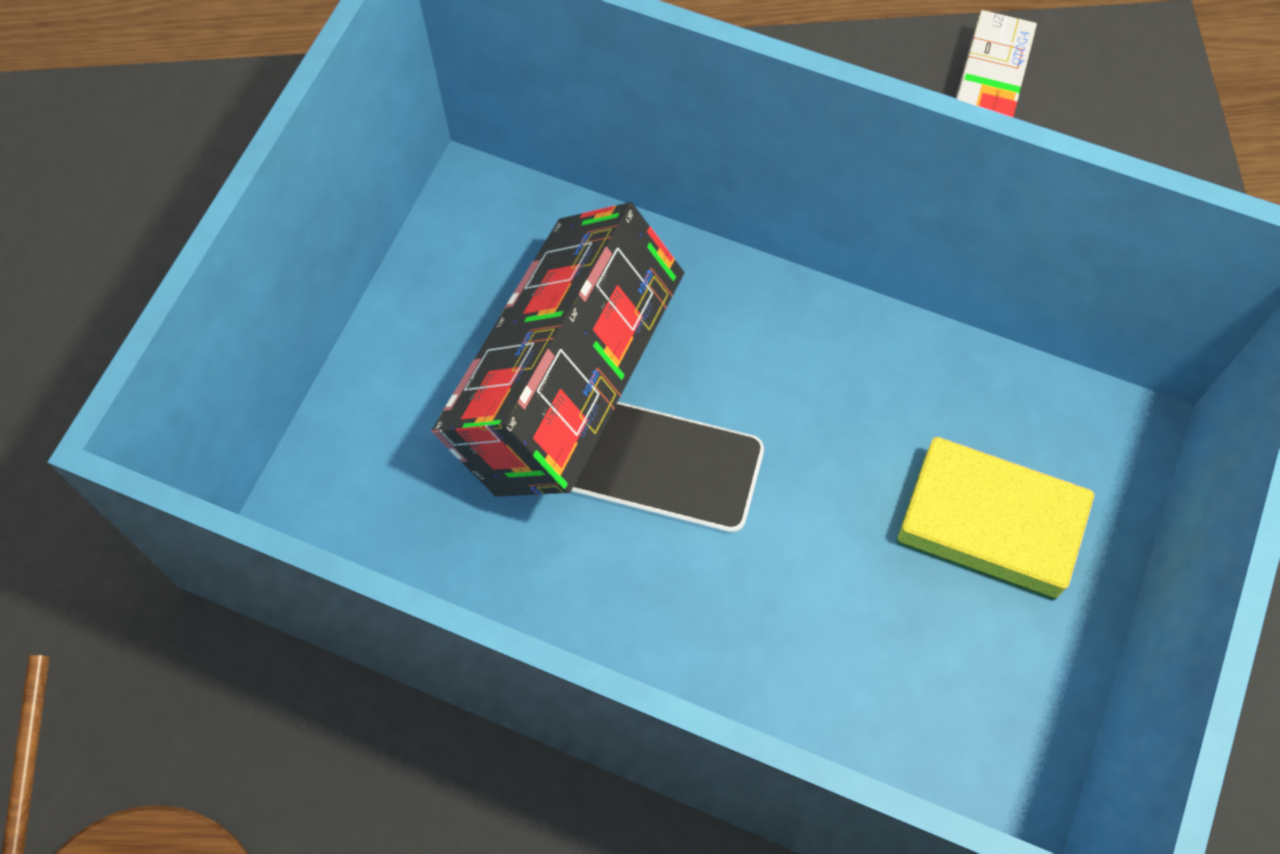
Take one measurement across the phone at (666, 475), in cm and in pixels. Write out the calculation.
True span ≈ 7.0 cm
Endpoints: (656, 514), (681, 418)
Apparent span = √((681 - 656)² + (514 - 418)²) = 99 px
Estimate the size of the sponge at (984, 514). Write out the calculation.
True span ≈ 11.0 cm
Endpoints: (913, 490), (1078, 547)
Apparent span = √((1078 - 913)² + (547 - 490)²) = 175 px
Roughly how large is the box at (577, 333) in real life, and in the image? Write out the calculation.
True span ≈ 20.8 cm
Endpoints: (486, 486), (645, 220)
Apparent span = √((645 - 486)² + (486 - 220)²) = 310 px
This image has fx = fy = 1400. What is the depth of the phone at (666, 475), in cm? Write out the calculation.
Distance = focal length · true span / apparent span = 1400 · 7.0 / 99 = 99.0 cm
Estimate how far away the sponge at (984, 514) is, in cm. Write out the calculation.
Distance = focal length · true span / apparent span = 1400 · 11.0 / 175 = 88.0 cm
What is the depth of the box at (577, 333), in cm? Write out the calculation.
Distance = focal length · true span / apparent span = 1400 · 20.8 / 310 = 93.9 cm
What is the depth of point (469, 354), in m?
0.996
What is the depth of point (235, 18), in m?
2.243
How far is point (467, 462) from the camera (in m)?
0.894
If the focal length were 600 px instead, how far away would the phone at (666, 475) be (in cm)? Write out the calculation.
Distance = focal length · true span / apparent span = 600 · 7.0 / 99 = 42.4 cm
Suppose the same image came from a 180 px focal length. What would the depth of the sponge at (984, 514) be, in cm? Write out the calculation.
Distance = focal length · true span / apparent span = 180 · 11.0 / 175 = 11.3 cm
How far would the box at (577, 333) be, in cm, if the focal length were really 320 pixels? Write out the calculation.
Distance = focal length · true span / apparent span = 320 · 20.8 / 310 = 21.5 cm
